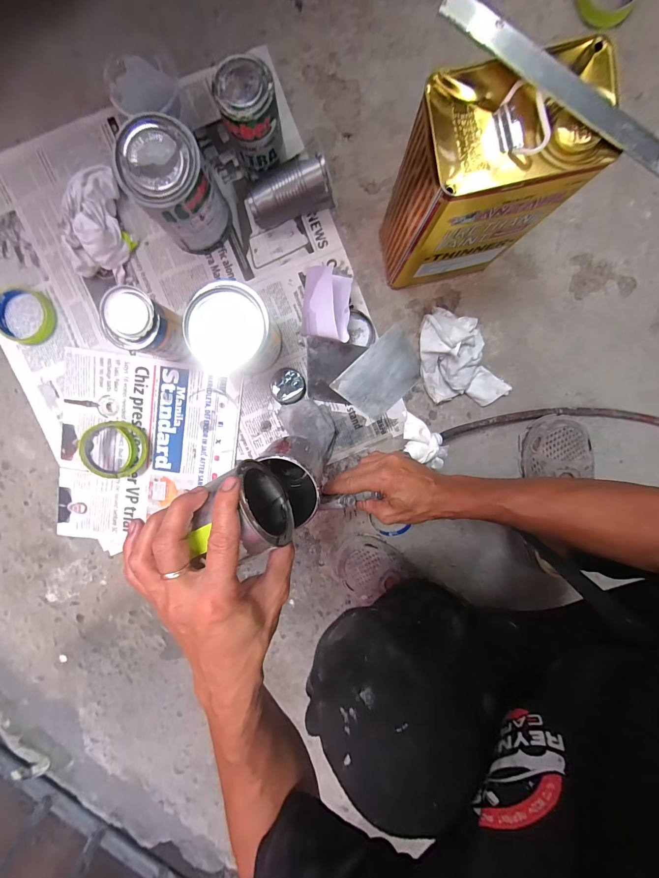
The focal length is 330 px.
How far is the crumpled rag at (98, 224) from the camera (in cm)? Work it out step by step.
Edges: (83, 169), (118, 283)
True span: about 17.8 cm
Span in pixels = sqrt((118 - 83)^2 + (283 - 169)^2) = 119 px
Depth = focal length * true span / span in pixels = 330 * 17.8 / 119 = 49.4 cm
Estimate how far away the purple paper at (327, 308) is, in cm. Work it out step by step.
Edges: (330, 264), (326, 338)
True span: about 11.3 cm
Span in pixels = sqrt((330 - 326)^2 + (338 - 264)^2) = 74 px
Depth = focal length * true span / span in pixels = 330 * 11.3 / 74 = 50.4 cm
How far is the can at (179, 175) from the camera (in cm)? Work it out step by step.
Edges: (133, 117), (206, 252)
True span: about 21.1 cm
Span in pixels = sqrt((206 - 133)^2 + (252 - 117)^2) = 153 px
Depth = focal length * true span / span in pixels = 330 * 21.1 / 153 = 45.5 cm
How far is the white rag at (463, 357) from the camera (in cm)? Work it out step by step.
Edges: (439, 307), (439, 404)
True span: about 15.3 cm
Span in pixels = 404 - 307 = 97 px
Depth = focal length * true span / span in pixels = 330 * 15.3 / 97 = 52.1 cm
